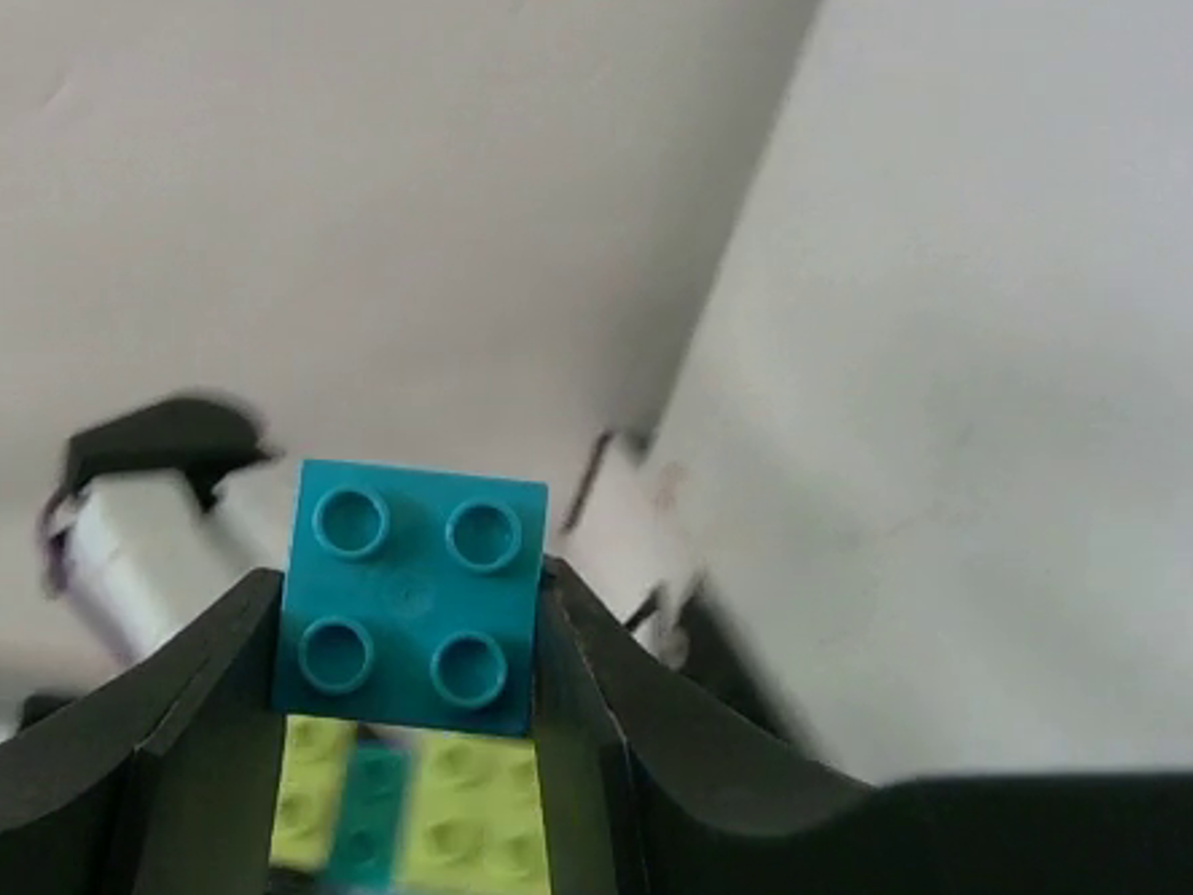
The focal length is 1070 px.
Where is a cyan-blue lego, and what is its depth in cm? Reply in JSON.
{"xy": [409, 598], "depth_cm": 13.1}
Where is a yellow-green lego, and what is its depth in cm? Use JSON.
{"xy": [476, 826], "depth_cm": 22.3}
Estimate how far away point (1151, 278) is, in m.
0.37
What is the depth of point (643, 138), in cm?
73.3
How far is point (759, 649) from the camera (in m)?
0.57
